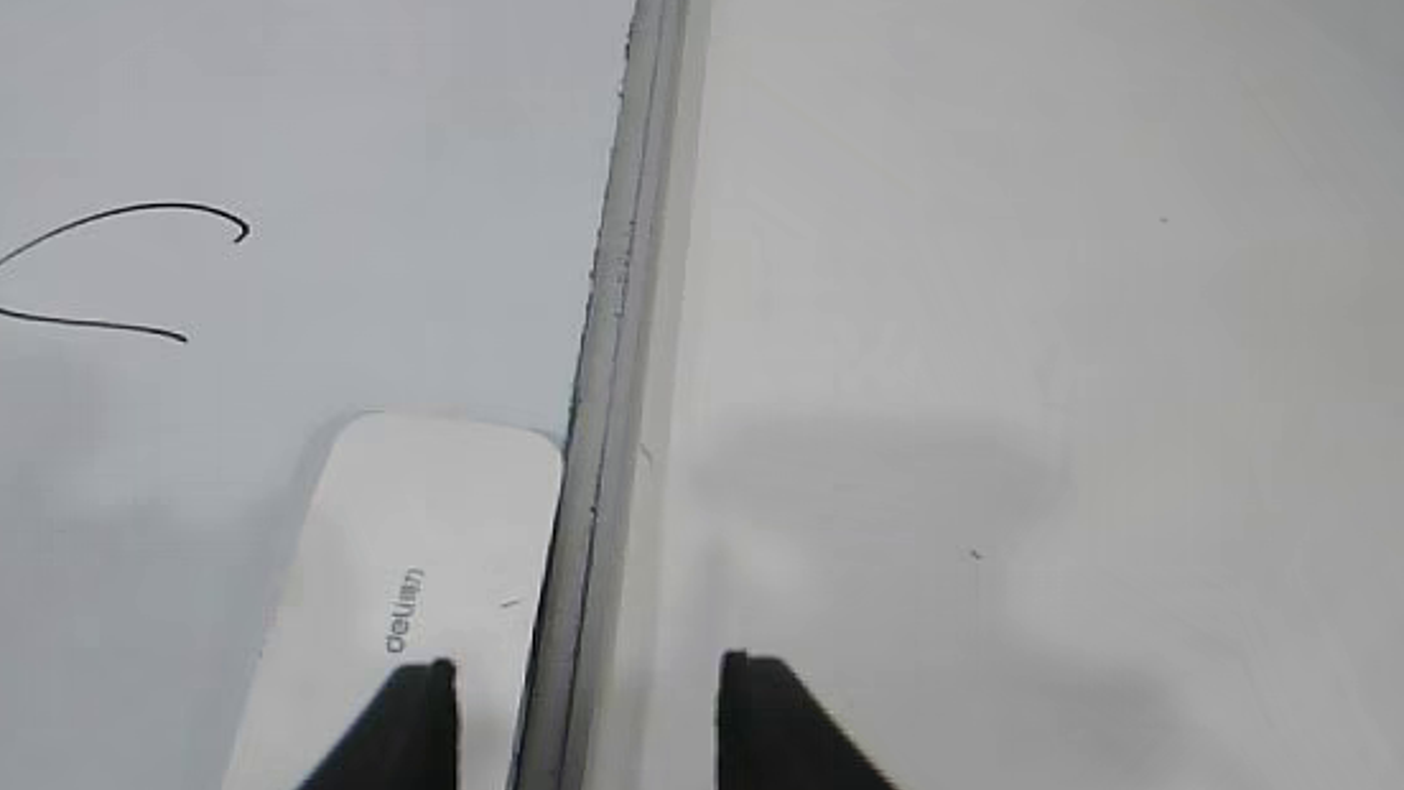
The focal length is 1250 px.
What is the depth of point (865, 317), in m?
0.415
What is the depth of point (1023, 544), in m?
0.369
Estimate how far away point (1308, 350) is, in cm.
41.4
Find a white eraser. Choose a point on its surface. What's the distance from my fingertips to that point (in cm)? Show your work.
Where the fingertips would meet: at (582, 740), depth ≈ 12.1 cm
White eraser: at (421, 556), depth ≈ 30.9 cm
Forward = object depth - fingertip depth = 30.9 - 12.1 = 18.8 cm
Right of the fingertips ≈ -4.2 cm
Down from the fingertips ≈ -0.6 cm
Total distance = √(forward² + right² + down²) = √(18.8² + (-4.2)² + (-0.6)²) = 19.3 cm
